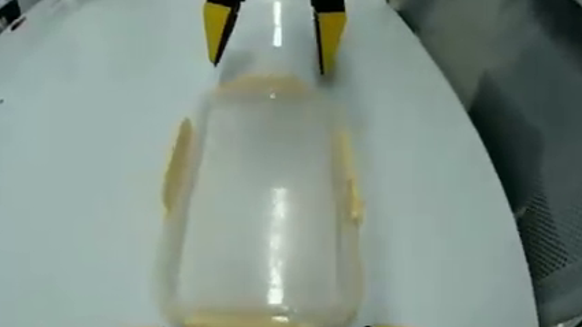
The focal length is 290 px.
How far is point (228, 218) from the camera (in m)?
0.17
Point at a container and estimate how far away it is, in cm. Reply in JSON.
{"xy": [259, 266], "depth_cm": 15.7}
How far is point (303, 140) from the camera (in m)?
0.20
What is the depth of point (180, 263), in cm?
16.0
